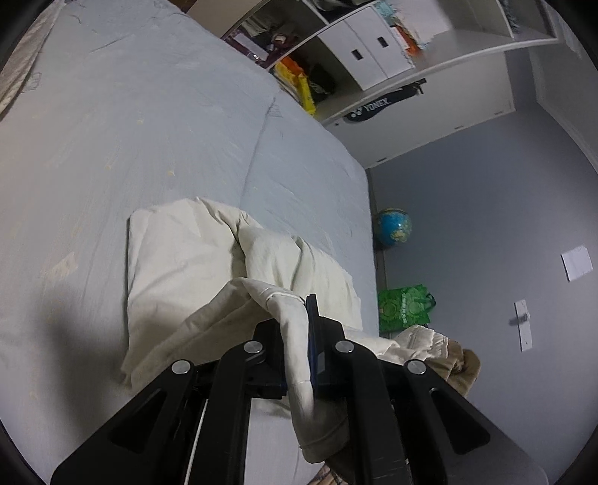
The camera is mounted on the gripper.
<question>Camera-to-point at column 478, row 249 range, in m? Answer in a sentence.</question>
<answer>The camera is 1.39 meters from the point at column 478, row 249.</answer>
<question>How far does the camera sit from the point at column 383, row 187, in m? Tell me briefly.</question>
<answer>Around 2.18 meters.</answer>
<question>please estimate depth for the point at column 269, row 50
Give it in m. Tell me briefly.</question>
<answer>It's roughly 1.13 meters from the lens.</answer>
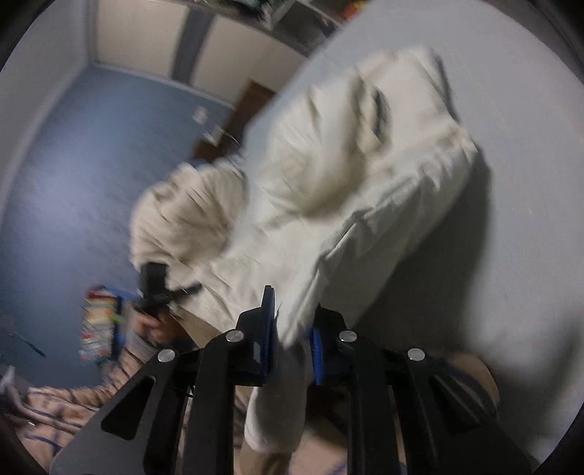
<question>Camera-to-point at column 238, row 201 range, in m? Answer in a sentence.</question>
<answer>The camera is 1.02 meters from the point at column 238, row 201.</answer>
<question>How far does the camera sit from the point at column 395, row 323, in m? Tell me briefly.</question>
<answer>Around 0.22 meters.</answer>
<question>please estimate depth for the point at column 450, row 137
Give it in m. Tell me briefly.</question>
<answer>It's roughly 0.18 meters from the lens.</answer>
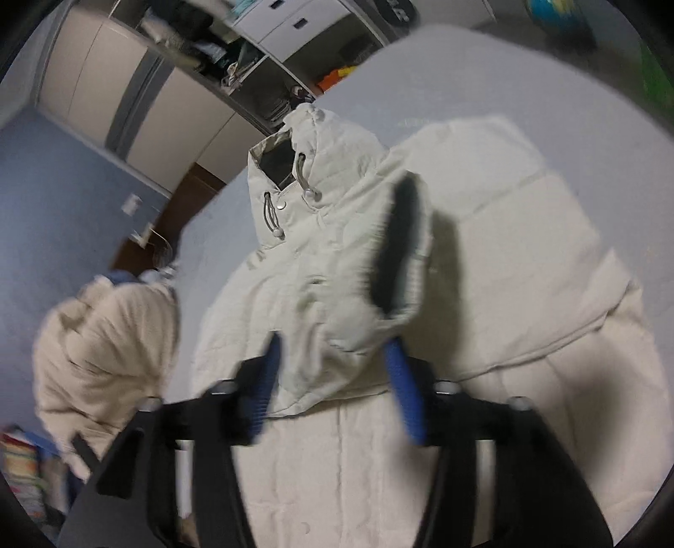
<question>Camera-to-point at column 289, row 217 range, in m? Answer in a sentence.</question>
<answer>The camera is 0.37 meters from the point at column 289, row 217.</answer>
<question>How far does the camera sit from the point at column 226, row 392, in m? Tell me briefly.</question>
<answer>Around 0.08 meters.</answer>
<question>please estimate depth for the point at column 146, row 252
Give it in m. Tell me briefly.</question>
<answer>It's roughly 1.29 meters from the lens.</answer>
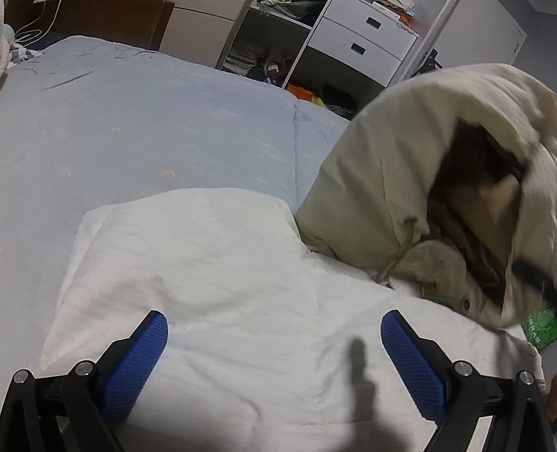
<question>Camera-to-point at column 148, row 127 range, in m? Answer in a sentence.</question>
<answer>The camera is 0.32 meters from the point at column 148, row 127.</answer>
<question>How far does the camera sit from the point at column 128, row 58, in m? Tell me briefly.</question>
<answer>Around 0.52 meters.</answer>
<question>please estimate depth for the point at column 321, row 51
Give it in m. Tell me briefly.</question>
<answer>It's roughly 1.12 meters from the lens.</answer>
